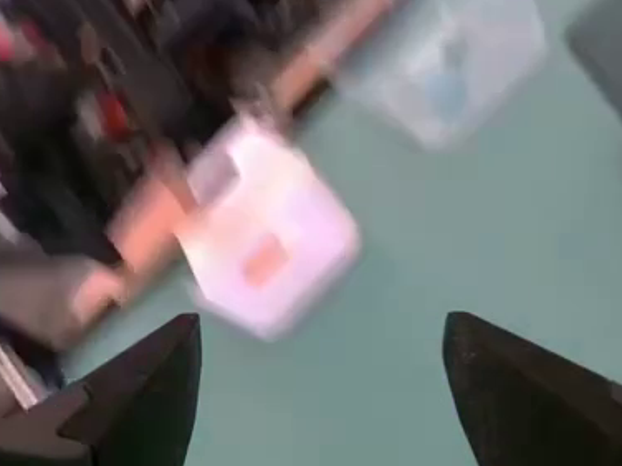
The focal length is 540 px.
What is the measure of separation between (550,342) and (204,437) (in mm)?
263

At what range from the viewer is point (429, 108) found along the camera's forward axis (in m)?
0.423

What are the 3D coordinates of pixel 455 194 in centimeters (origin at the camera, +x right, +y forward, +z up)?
(10.3, 39.4, 2.8)

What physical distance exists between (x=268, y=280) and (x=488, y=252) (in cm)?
15.6

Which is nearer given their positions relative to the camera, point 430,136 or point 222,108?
point 430,136

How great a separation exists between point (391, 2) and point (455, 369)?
549 mm

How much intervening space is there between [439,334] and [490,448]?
0.243 metres

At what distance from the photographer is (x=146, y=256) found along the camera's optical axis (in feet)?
2.152

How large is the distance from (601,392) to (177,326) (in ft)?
0.216

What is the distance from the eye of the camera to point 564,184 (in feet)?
1.106

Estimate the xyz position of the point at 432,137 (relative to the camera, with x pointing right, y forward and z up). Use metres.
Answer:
(0.096, 0.439, 0.076)

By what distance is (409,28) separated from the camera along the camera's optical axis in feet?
1.911

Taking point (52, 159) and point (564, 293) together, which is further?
point (52, 159)

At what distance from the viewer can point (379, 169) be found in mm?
478

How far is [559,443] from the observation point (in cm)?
7.2

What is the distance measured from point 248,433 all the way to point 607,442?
347 millimetres

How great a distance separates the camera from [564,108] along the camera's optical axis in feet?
1.232

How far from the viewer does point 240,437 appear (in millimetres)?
382

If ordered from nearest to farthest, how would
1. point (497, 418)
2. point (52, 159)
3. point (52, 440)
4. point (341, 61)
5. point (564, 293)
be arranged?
1. point (52, 440)
2. point (497, 418)
3. point (564, 293)
4. point (52, 159)
5. point (341, 61)

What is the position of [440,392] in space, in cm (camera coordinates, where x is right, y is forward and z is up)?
(7.1, 30.2, -8.9)

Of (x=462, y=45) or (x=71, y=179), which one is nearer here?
(x=71, y=179)

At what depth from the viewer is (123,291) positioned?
671 mm

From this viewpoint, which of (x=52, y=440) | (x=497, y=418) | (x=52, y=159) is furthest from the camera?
(x=52, y=159)
